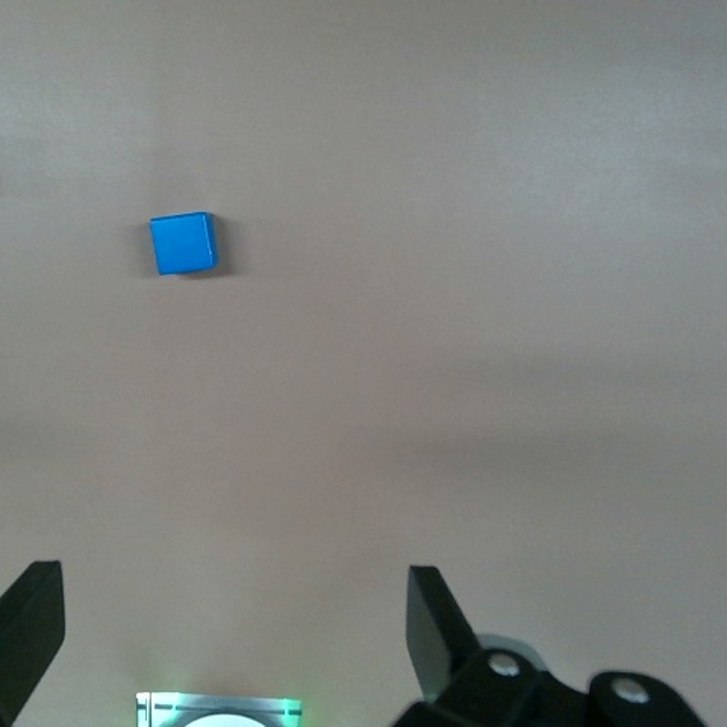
[request] In 3D, how far are the fingertips from the blue block at <184, 243>?
A. 39.3cm B. 18.1cm
[reply] A
